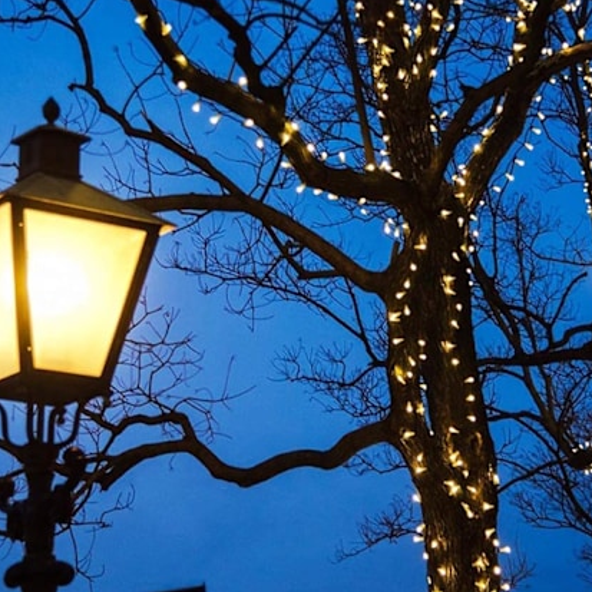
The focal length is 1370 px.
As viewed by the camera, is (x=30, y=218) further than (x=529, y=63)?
No

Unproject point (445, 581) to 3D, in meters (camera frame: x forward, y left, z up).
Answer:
(5.42, -0.59, -1.13)

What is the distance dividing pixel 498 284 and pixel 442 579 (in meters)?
4.81

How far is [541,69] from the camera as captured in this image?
18.9 ft

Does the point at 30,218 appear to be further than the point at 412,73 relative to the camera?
No

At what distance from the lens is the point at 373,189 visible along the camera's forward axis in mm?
5623

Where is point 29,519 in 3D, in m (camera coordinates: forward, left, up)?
(3.08, 0.60, -0.50)

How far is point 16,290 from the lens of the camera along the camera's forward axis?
294 cm

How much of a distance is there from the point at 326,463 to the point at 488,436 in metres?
0.74

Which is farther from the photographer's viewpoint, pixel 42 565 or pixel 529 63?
pixel 529 63

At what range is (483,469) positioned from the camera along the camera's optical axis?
5.53 m

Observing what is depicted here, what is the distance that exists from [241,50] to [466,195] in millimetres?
1369

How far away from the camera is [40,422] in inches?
120

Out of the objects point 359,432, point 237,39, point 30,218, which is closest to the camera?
point 30,218

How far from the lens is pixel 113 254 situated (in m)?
3.07

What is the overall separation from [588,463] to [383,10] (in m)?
2.59

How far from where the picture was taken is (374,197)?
5.67 metres

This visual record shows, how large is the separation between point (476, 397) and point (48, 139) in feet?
9.38

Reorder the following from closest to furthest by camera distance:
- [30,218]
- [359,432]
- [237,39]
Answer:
1. [30,218]
2. [237,39]
3. [359,432]

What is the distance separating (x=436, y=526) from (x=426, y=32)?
223 cm

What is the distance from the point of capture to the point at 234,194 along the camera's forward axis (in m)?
5.87

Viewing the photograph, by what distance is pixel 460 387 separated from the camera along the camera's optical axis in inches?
222

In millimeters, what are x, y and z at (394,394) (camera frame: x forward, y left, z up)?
(5709, -414, -414)
